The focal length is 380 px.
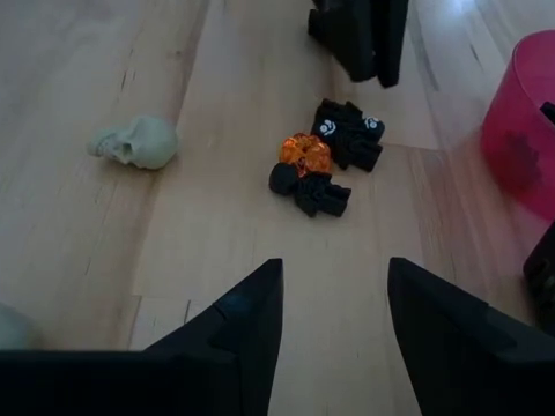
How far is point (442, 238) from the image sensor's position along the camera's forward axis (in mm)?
164

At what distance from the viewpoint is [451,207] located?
0.175m

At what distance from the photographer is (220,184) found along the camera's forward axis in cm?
16.7

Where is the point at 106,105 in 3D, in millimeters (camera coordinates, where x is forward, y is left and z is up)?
(185, 82, 49)

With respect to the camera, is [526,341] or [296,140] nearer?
[526,341]

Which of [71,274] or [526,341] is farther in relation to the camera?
[71,274]

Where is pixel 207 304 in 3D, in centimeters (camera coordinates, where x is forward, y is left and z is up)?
(13.5, 2.5, -3.4)

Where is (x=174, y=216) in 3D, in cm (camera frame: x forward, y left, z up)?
(15.4, 4.2, -0.4)

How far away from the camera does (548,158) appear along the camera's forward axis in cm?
15.8

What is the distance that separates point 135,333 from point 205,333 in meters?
0.074

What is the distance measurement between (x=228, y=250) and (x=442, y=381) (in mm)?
94

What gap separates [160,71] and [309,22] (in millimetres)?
105

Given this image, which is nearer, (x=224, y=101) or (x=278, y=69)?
(x=224, y=101)

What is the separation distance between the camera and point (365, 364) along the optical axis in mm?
129

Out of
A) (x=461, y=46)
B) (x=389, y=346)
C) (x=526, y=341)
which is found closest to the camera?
(x=526, y=341)

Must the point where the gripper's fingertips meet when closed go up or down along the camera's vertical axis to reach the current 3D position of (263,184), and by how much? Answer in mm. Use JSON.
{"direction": "up", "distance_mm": 30}

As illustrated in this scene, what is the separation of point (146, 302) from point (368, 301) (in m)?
0.081

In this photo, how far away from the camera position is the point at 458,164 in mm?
193

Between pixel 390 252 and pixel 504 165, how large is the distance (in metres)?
0.082

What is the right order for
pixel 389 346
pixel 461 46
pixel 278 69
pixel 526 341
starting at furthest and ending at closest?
pixel 461 46
pixel 278 69
pixel 389 346
pixel 526 341

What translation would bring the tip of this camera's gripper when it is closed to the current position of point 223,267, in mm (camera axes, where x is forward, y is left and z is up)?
(36, 37, -4)

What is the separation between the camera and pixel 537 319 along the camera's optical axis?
0.473 feet

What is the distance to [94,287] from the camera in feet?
0.440

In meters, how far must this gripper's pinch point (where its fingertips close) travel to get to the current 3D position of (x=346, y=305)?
0.039

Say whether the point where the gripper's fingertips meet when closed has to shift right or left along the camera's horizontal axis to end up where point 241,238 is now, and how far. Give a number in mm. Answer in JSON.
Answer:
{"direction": "left", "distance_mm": 31}

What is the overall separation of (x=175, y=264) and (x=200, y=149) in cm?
5.9

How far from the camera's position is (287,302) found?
0.457 feet
